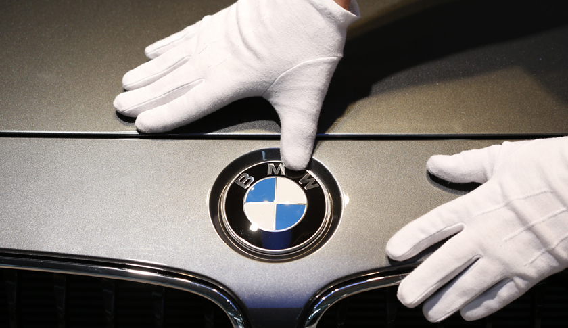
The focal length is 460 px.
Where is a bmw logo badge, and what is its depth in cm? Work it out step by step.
Position in the image: (274, 207)
Edge pixels: (209, 201), (340, 212)
Apparent size = √((340 - 209)² + (212 - 201)²) = 131 px
True size ≈ 9.2 cm
Depth = focal length · true size / apparent size = 460 · 9.2 / 131 = 32.3 cm
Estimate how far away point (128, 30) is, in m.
0.41
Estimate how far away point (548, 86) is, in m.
0.38
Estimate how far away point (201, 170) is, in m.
0.34
